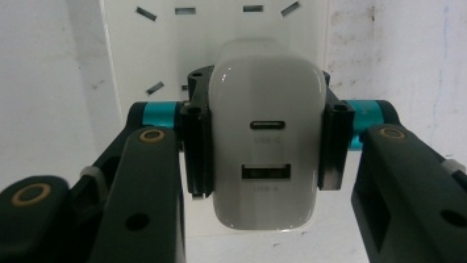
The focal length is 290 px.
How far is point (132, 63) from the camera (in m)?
0.107
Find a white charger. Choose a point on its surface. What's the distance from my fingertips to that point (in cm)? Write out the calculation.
Where the fingertips would meet: at (254, 128), depth ~ 11.2 cm
White charger: at (266, 95), depth ~ 8.4 cm
Ahead = object depth - fingertip depth = 8.4 - 11.2 = -2.8 cm
Right of the fingertips ~ 0.1 cm
Down from the fingertips ~ -1.2 cm
Distance = sqrt(ahead**2 + right**2 + down**2) = sqrt((-2.8)**2 + 0.1**2 + (-1.2)**2) = 3.0 cm
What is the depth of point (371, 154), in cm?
7.4
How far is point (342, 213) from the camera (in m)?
0.176
